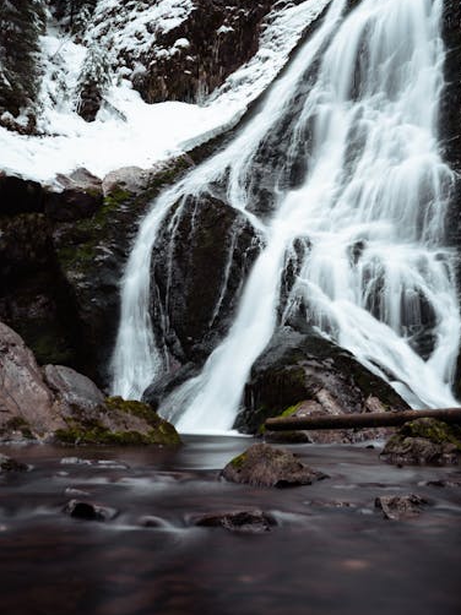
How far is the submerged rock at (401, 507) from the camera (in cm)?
347.9
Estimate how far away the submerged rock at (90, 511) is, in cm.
325.6
